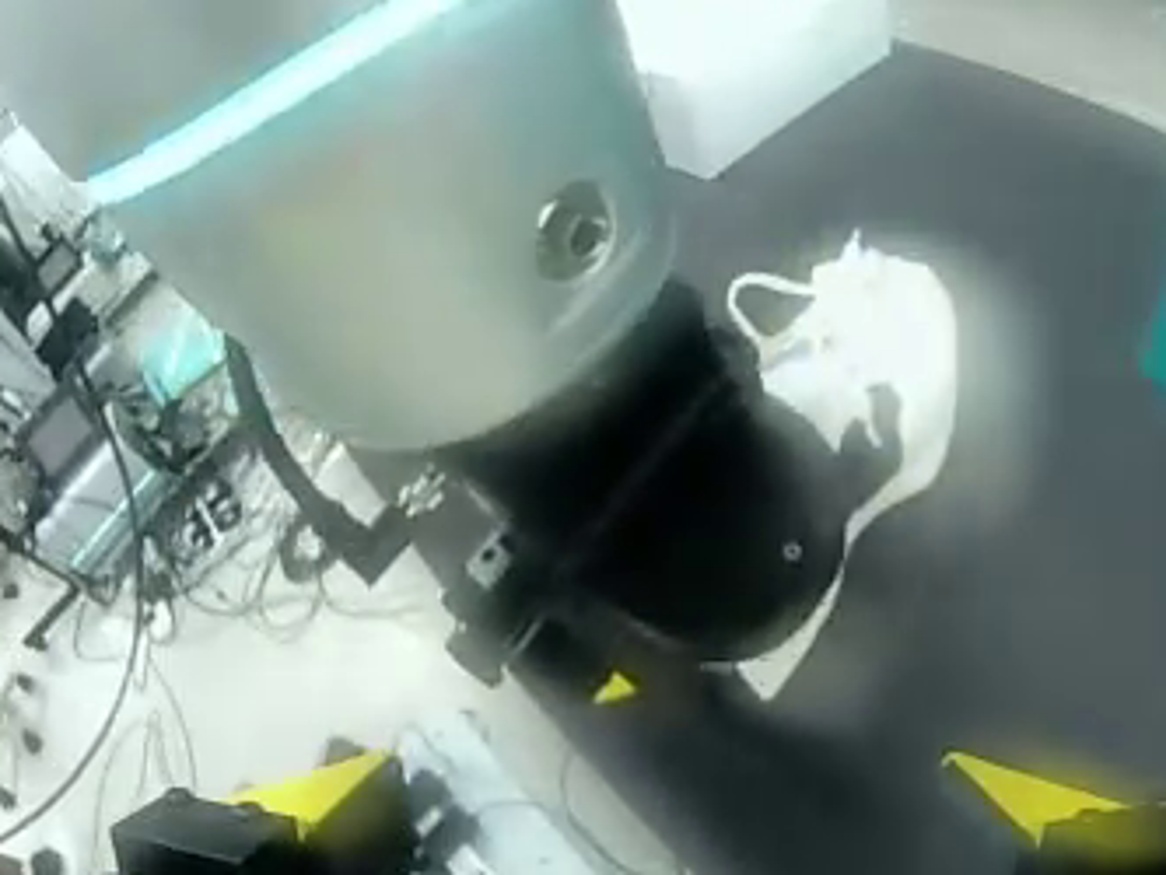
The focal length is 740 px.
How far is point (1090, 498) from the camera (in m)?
0.38
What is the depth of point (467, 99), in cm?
7.9
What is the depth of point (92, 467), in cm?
146.6
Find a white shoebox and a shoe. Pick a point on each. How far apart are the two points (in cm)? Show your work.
White shoebox: at (747, 36), depth ≈ 55.0 cm
Shoe: at (863, 365), depth ≈ 36.6 cm
Gap across the image ≈ 33.5 cm
Depth gap = 55.0 - 36.6 = 18.4 cm
Total distance = √(gap across the image² + depth gap²) = √(33.5² + 18.4²) = 38.2 cm
